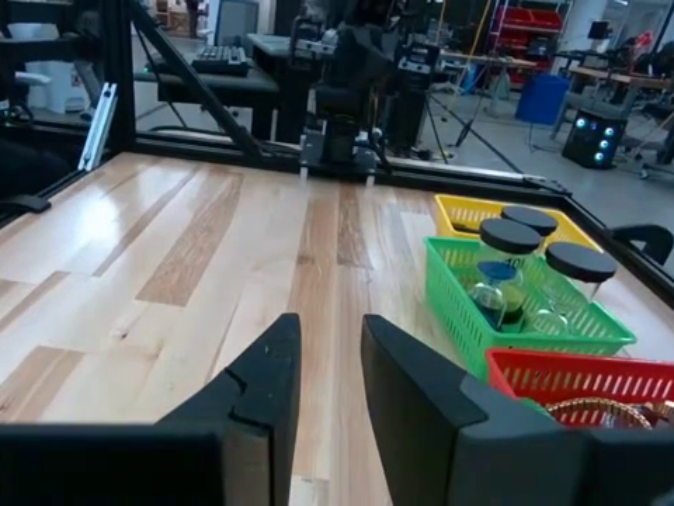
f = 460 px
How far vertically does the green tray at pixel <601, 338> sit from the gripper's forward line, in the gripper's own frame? Down by 11.1 centimetres
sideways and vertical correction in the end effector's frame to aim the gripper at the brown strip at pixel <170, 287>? Left by 12.0 centimetres; down by 12.1 centimetres
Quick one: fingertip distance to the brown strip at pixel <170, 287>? Approx. 33.8 centimetres
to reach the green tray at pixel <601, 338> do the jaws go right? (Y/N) Y
